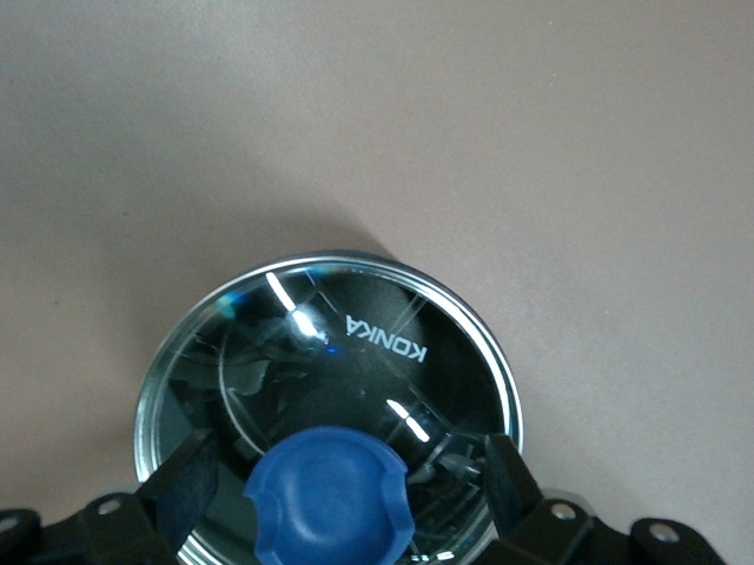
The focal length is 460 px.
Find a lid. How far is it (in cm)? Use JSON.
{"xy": [333, 338], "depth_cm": 21.5}
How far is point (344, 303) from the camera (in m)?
0.21
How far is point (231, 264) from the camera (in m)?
0.27
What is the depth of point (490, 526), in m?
0.23
